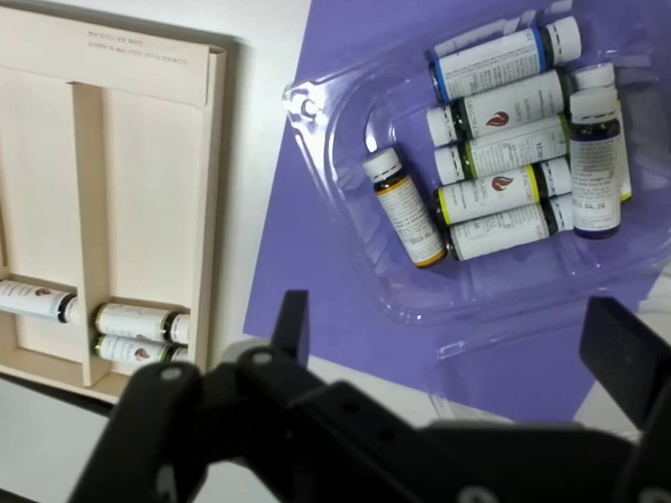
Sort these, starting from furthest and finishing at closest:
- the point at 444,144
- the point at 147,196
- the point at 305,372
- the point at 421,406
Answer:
the point at 421,406 > the point at 147,196 > the point at 444,144 > the point at 305,372

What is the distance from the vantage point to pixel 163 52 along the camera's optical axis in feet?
1.004

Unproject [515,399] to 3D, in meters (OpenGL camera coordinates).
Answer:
(0.137, -0.112, -0.384)

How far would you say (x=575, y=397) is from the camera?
1.226 feet

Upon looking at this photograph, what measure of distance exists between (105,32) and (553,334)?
13.70 inches

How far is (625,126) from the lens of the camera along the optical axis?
29.4 cm

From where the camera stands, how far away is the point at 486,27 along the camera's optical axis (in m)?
0.287

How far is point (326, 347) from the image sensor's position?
40.1 cm

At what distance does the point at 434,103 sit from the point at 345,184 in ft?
0.255

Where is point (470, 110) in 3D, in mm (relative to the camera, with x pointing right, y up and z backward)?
(76, 80, -286)

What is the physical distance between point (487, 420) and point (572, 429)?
32.4cm

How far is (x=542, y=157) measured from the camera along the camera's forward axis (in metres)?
0.289

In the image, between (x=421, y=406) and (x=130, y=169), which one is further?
(x=421, y=406)

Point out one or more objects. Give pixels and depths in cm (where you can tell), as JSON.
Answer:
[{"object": "purple mat", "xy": [284, 245], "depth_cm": 37.2}, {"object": "clear plastic container", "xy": [416, 312]}, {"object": "light wooden tray", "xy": [86, 210], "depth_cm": 37.4}, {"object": "orange band", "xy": [409, 216]}]

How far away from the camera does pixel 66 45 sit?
0.317m

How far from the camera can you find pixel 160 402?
0.099m

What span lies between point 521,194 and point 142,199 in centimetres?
26.4

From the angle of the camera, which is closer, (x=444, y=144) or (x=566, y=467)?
(x=566, y=467)
